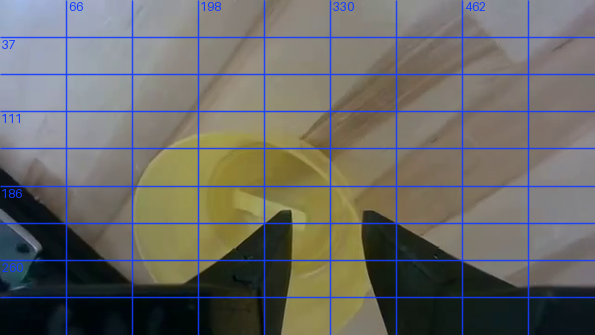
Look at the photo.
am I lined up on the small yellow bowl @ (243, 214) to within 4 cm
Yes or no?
no

